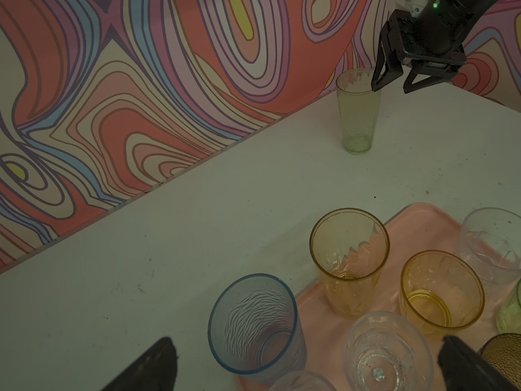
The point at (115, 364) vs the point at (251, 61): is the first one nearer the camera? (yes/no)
Yes.
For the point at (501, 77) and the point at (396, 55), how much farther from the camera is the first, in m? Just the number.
0.214
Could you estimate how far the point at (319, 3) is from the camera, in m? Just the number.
0.627
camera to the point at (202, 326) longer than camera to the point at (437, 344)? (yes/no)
Yes.
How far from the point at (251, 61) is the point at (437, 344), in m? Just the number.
0.607
